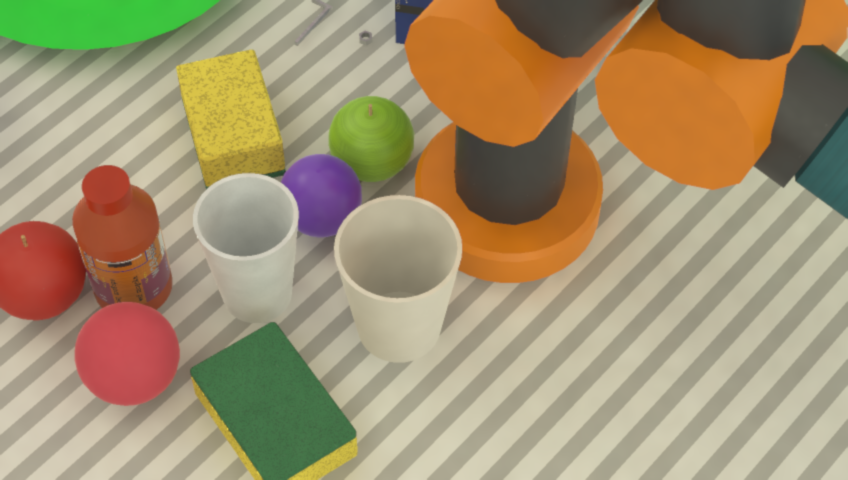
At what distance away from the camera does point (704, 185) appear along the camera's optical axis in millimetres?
894

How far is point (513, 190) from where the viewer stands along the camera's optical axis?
1.057 metres

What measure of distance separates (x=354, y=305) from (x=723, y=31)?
31.5 cm

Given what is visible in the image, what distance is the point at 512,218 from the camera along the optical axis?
108.4cm

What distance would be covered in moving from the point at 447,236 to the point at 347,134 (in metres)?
0.132

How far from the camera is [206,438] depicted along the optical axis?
3.409 ft

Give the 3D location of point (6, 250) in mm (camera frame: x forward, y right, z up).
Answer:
(1047, -272, -7)

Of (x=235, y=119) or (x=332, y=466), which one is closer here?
(x=332, y=466)

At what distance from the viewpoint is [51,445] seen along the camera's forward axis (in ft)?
3.398

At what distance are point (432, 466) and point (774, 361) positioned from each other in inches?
9.49

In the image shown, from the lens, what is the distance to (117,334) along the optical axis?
1005 millimetres

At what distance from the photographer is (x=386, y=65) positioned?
1211mm

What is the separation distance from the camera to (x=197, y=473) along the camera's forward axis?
1.025 m

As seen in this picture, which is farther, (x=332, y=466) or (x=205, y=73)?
(x=205, y=73)

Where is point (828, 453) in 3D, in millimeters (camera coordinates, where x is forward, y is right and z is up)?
(1036, 261, -138)

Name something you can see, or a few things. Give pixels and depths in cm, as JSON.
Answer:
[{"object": "bottle", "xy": [121, 240], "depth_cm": 101.7}, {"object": "cup", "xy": [249, 230], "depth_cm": 107.9}]

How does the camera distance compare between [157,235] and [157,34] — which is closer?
[157,235]

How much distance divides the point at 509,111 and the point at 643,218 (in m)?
0.220
